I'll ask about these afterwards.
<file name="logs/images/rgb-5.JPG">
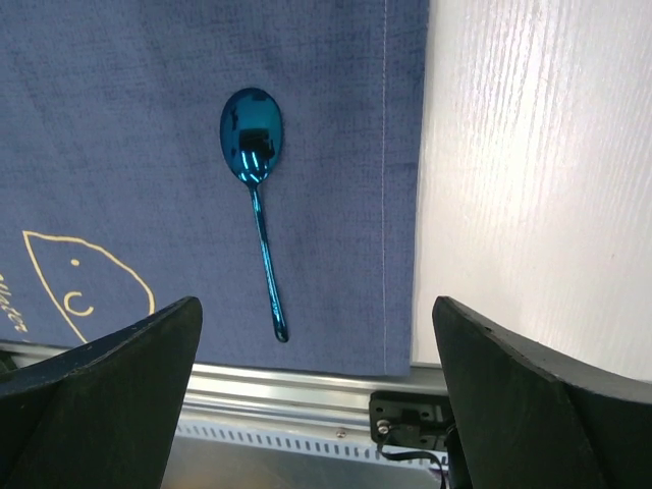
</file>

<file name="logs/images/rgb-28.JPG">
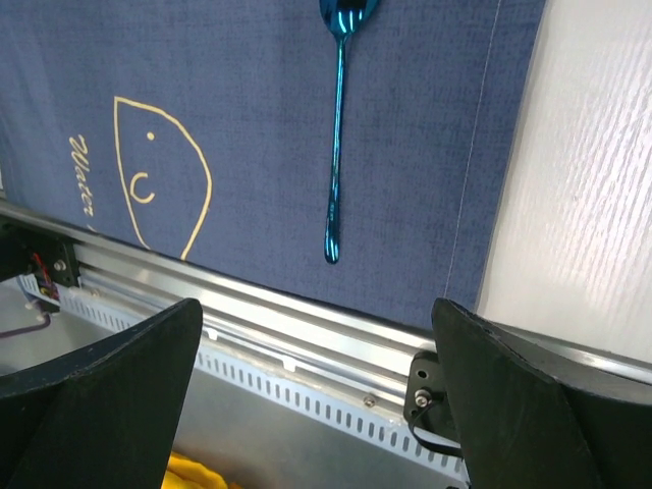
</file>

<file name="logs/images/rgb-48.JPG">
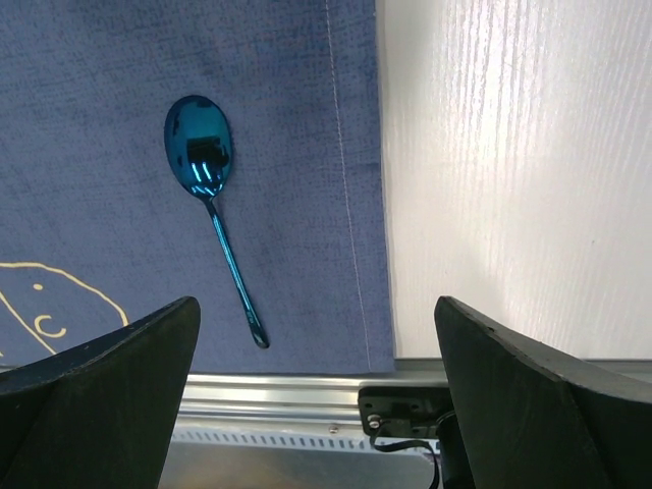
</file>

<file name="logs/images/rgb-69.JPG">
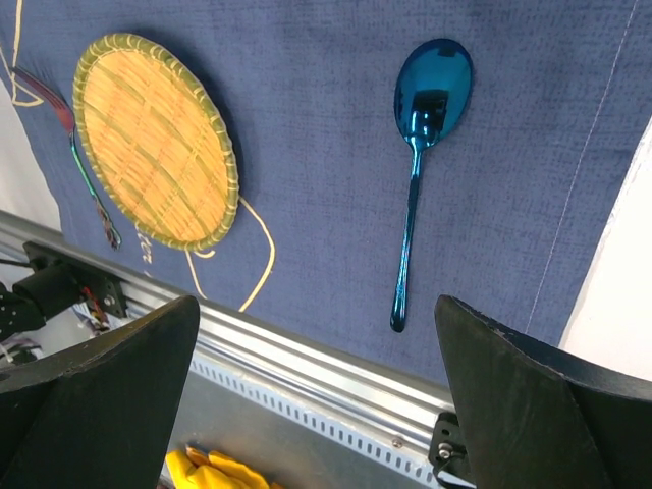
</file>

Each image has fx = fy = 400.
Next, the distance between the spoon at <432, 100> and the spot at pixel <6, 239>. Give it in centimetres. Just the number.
69.5
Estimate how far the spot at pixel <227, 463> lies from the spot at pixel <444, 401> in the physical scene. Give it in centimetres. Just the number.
40.9
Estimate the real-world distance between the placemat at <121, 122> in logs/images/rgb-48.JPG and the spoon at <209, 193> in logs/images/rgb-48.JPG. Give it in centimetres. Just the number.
6.2
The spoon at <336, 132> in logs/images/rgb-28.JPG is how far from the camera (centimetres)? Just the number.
26.0
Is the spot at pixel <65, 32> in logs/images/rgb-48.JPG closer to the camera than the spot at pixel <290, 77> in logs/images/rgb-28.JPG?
Yes
